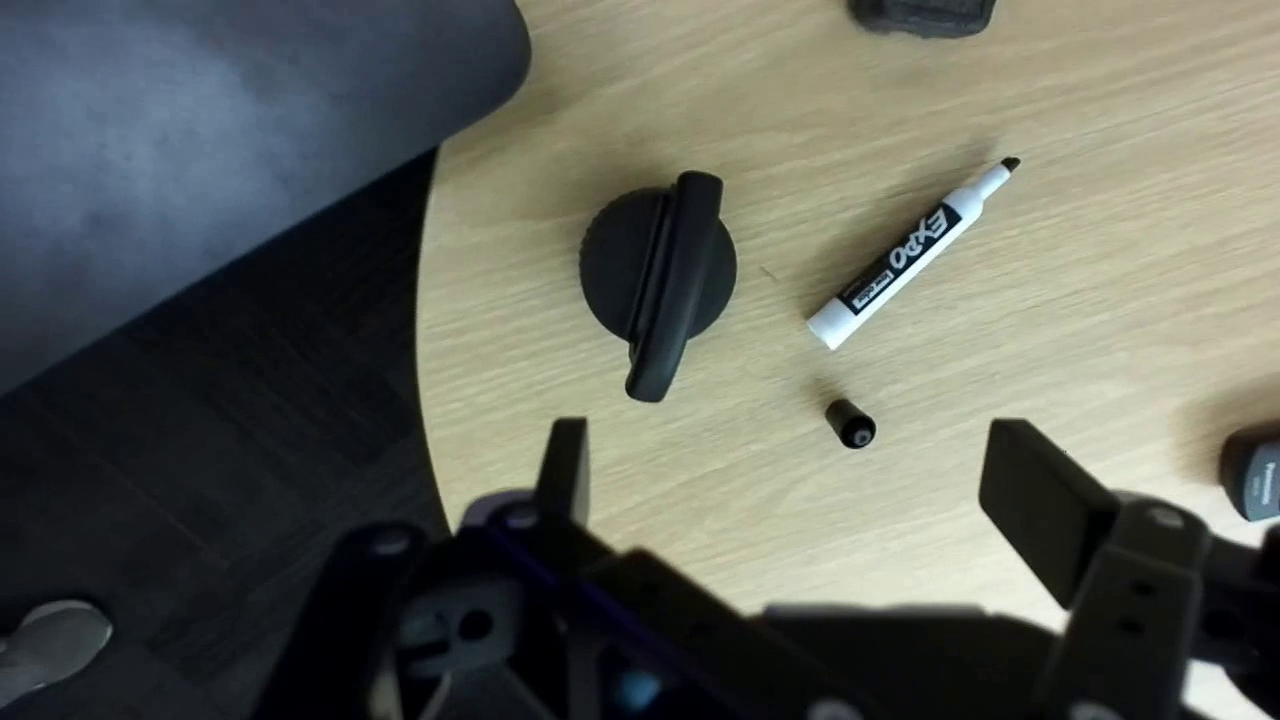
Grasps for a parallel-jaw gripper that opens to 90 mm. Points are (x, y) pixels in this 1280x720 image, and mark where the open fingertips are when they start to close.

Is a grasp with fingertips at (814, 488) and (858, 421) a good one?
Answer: No

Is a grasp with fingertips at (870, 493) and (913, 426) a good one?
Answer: No

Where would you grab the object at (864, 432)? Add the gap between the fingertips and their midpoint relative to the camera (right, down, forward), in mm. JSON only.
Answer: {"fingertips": [[839, 367], [850, 464]], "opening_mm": 55, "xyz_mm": [101, 28, 369]}

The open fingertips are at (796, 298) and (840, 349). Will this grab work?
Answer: No

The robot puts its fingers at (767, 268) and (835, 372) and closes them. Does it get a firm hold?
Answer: No

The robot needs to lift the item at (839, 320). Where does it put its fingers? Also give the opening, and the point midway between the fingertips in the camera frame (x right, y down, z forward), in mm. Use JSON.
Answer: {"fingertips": [[884, 217], [928, 273]], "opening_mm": 37, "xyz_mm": [123, -55, 345]}

